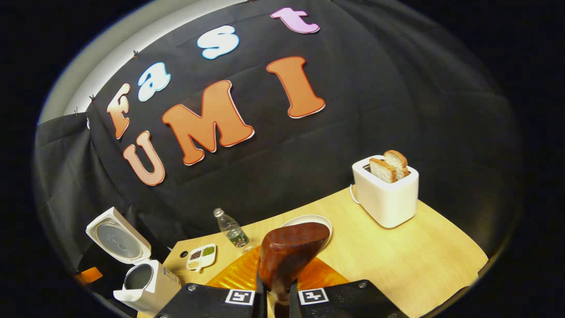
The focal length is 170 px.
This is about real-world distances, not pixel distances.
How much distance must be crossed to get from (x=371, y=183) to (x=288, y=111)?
1.561 feet

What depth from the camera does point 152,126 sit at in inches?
25.63

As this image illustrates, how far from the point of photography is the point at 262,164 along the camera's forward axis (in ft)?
2.448

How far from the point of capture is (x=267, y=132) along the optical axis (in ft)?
2.328

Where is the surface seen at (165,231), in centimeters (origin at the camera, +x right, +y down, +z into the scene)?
(-87.0, 59.6, 88.8)

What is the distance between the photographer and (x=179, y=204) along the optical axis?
2.597ft

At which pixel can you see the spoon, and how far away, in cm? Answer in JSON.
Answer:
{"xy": [289, 256], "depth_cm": 6.5}

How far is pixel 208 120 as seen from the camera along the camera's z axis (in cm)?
67.4

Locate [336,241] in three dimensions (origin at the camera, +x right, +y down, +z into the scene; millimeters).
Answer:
(170, 282, 430)

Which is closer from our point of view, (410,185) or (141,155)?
(410,185)

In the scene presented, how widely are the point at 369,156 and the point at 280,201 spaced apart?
0.526 m

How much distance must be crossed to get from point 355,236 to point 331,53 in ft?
2.880

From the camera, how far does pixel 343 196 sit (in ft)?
2.147

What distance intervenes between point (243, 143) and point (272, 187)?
273 millimetres

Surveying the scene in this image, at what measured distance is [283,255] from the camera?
0.064 m

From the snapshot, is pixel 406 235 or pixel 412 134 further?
pixel 412 134

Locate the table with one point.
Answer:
(407, 261)

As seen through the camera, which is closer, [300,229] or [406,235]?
[300,229]

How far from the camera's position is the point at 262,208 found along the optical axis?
80.9 cm
